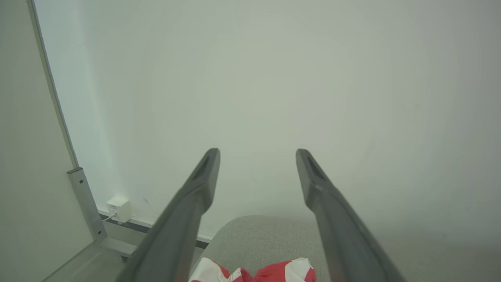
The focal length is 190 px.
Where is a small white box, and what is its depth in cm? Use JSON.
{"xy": [119, 206], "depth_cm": 77.6}
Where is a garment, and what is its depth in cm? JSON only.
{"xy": [294, 270], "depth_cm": 27.8}
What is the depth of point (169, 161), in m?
0.674
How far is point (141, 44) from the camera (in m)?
0.583
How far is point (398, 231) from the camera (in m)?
0.502
